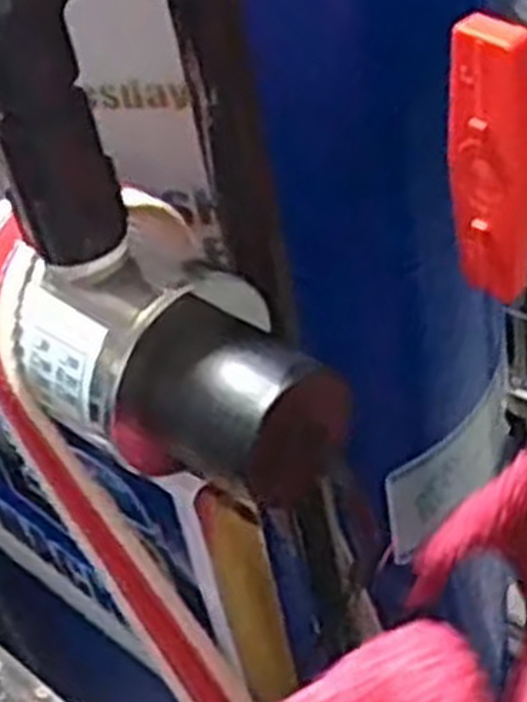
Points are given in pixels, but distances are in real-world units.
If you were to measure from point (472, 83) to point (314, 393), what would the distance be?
0.129 m

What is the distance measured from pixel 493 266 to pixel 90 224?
0.169 metres

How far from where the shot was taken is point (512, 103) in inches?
13.89

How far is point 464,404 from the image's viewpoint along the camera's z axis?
2.022ft

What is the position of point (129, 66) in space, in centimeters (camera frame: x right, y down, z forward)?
(-4.8, -10.4, 41.6)

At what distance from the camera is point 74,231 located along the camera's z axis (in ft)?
0.990

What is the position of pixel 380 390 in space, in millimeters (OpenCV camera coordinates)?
(65, 22, 617)

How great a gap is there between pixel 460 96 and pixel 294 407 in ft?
0.453

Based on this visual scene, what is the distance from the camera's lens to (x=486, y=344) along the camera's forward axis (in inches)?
23.36

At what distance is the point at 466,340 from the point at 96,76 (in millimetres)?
259

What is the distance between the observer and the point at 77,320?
12.06 inches

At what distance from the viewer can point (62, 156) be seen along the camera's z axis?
28.9 centimetres

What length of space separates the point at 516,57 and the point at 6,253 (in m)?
0.164

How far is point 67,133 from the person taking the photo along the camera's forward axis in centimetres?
28.7

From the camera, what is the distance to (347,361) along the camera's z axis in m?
0.608

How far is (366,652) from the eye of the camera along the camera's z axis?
246 mm

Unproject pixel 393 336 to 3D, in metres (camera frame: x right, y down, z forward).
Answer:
(0.070, -0.008, 0.597)
